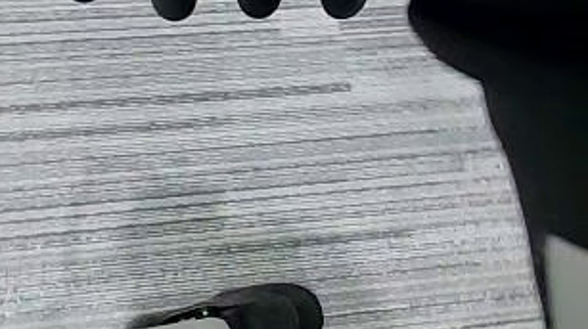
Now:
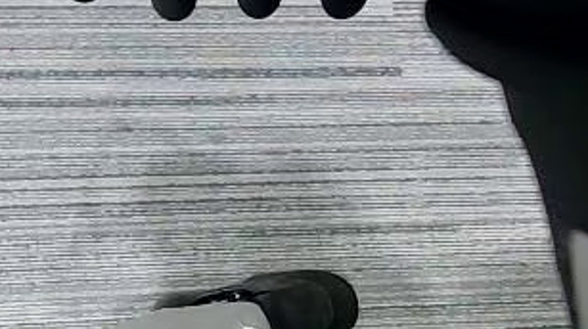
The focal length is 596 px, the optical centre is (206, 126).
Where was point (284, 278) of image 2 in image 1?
[250, 292]
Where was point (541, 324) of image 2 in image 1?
[496, 320]
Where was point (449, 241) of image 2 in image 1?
[405, 246]
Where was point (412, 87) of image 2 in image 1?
[361, 101]
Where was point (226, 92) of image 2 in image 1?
[186, 116]
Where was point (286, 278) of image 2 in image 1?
[252, 292]
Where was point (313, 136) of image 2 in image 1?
[270, 154]
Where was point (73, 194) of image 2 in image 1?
[40, 224]
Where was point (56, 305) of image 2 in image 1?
out of view
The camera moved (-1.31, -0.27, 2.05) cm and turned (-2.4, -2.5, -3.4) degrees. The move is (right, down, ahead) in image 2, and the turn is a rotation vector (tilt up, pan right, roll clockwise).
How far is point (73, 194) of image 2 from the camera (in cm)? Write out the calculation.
Match in image 1: (40, 224)
Lens distortion: small
Without the rotation = (40, 224) rotated by (2.4, 2.5, 3.4) degrees = (64, 189)
Shift in x = 64 − 73 = -9 px, too small to triangulate
Estimated depth ≈ 53.6 cm
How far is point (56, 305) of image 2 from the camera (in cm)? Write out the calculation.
Match in image 1: out of view, so can't triangulate
Estimated depth ≈ 51.0 cm
